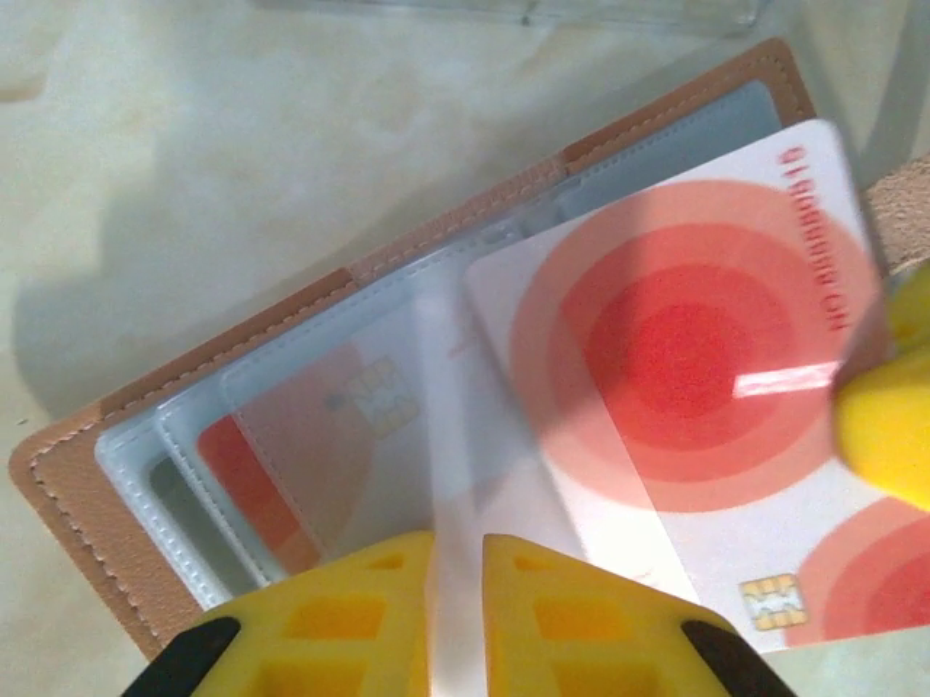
Q1. pointing at the card holder at (137, 545): required horizontal and vertical move
Use centimeters.
A1. For the TCP to aim directly at the card holder at (137, 545), the required in-plane correction is 5 centimetres to the left and 0 centimetres up.

